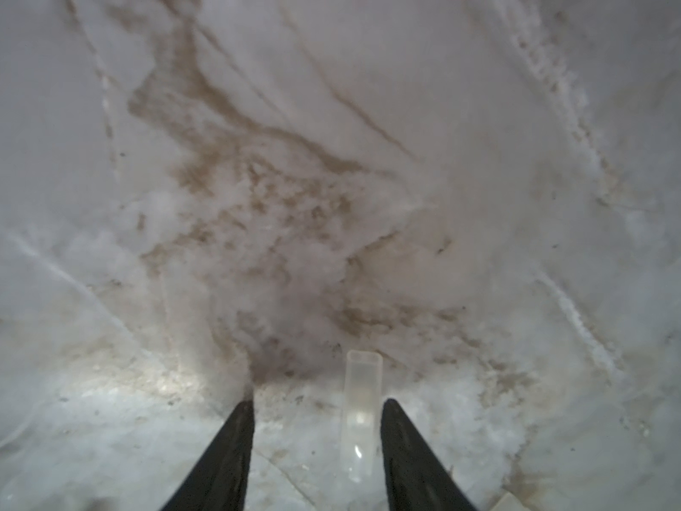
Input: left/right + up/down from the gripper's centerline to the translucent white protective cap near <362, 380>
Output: right by 0.015m / up by 0.006m
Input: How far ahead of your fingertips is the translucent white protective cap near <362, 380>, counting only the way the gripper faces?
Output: 0.009m
